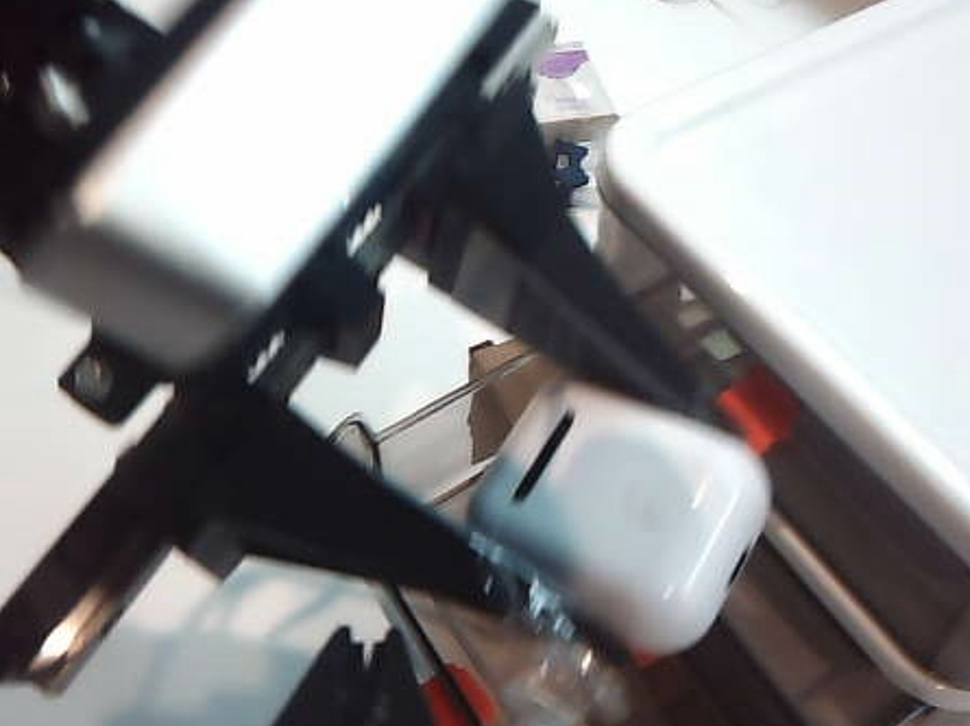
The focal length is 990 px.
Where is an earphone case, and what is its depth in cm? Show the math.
Pixel: (626, 517)
Edges: (563, 605), (677, 417)
Span in the image = √((677 - 563)² + (605 - 417)²) = 220 px
Physical span ≈ 4.0 cm
Depth = focal length × physical span / span in the image = 990 × 4.0 / 220 = 18.0 cm
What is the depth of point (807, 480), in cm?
20.4
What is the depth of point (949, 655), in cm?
18.7
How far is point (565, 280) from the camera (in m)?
0.179
